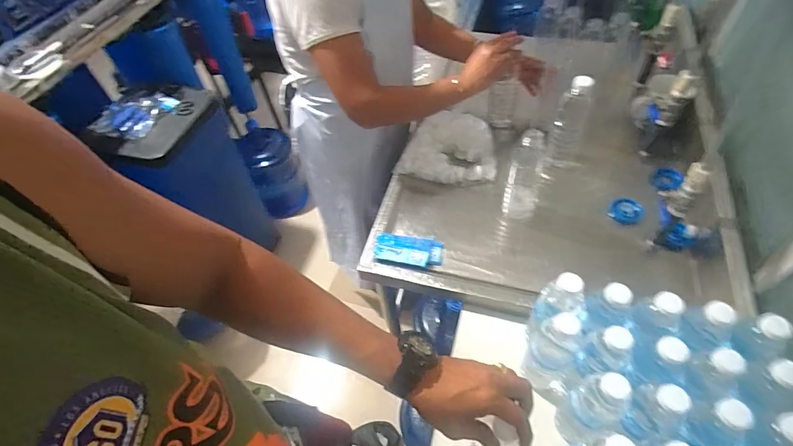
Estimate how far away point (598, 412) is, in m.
0.54
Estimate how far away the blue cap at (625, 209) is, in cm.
83.5
